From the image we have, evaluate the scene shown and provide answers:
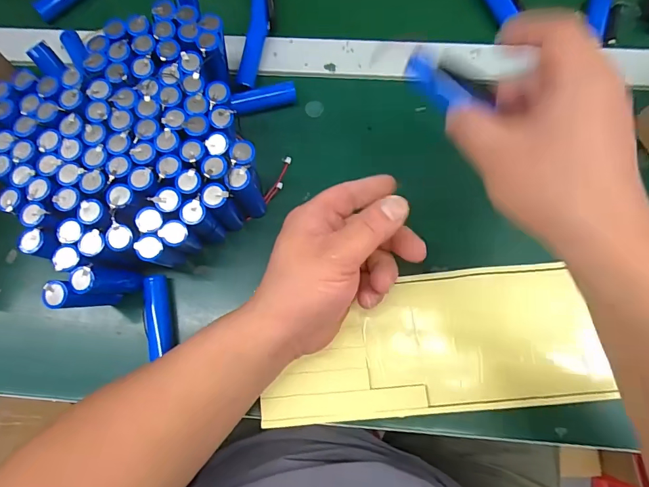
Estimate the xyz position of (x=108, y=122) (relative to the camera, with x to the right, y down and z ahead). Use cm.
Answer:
(-15.6, -8.7, 26.6)

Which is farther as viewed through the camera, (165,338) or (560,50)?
(165,338)

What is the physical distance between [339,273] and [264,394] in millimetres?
124

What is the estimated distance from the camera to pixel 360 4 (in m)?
0.912

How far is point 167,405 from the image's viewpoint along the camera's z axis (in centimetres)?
23.0

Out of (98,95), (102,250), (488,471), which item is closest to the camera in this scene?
(102,250)

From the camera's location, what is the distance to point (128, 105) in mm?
273

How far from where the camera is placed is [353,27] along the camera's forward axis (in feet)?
3.073

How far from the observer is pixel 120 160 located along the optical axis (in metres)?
0.261

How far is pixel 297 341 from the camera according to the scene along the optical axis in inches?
9.72

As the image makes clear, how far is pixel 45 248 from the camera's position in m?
0.244

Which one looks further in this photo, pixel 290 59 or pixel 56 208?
pixel 290 59

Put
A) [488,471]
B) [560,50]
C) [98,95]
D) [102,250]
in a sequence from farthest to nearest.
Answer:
[488,471] → [98,95] → [102,250] → [560,50]

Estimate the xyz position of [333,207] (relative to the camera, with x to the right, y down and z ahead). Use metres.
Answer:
(0.005, -0.024, 0.268)

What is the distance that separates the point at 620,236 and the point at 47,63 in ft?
1.320

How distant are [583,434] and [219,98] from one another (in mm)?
354

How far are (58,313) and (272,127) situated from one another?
235 millimetres

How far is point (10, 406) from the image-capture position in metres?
0.500

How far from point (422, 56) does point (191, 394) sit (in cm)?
26.2

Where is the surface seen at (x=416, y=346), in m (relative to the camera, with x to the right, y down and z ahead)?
(0.069, 0.079, 0.309)

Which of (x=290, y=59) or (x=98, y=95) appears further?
(x=290, y=59)

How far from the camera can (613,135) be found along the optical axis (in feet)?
0.663

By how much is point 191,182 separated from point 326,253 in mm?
110
